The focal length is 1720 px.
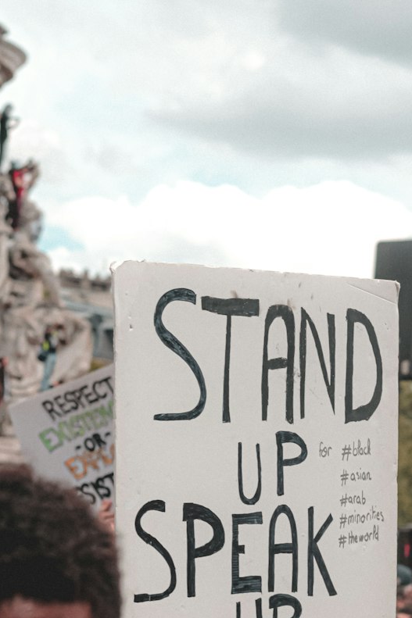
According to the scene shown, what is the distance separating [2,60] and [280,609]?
2632 cm

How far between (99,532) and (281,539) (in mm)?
1691

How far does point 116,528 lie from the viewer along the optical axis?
330cm

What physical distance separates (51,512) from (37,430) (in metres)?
5.46

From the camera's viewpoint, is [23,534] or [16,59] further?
[16,59]

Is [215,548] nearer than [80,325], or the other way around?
[215,548]

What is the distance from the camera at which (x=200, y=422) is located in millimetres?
3600

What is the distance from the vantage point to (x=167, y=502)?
3515mm

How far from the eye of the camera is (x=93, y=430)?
24.3ft

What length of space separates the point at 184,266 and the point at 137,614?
725 millimetres

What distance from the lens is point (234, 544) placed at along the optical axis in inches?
143

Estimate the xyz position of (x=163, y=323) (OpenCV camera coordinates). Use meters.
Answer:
(-0.09, 0.03, 3.56)

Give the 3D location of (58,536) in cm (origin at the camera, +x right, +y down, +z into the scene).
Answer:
(-17, 27, 201)

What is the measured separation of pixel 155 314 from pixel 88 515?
4.83 ft

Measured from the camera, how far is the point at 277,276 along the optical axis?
12.5 ft

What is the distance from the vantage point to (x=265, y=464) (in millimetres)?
3735

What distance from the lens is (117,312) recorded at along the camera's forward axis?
338 centimetres

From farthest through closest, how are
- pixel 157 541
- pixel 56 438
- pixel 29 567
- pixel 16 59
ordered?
pixel 16 59 → pixel 56 438 → pixel 157 541 → pixel 29 567

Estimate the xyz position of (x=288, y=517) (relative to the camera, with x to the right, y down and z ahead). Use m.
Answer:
(0.18, 0.46, 3.76)

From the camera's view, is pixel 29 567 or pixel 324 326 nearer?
pixel 29 567

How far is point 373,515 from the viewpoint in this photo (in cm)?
398

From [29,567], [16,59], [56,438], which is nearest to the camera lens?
[29,567]

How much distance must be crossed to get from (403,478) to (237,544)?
48.6m
